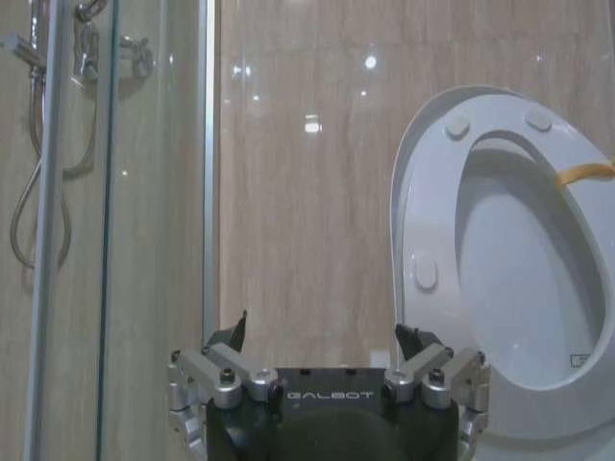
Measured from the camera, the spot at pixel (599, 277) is 0.46 m away.
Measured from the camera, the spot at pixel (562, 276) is 0.50 m away.
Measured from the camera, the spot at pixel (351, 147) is 0.84 m away.
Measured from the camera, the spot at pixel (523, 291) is 0.51 m away.
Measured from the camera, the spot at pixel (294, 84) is 0.89 m away.
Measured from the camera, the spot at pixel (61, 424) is 0.37 m away.
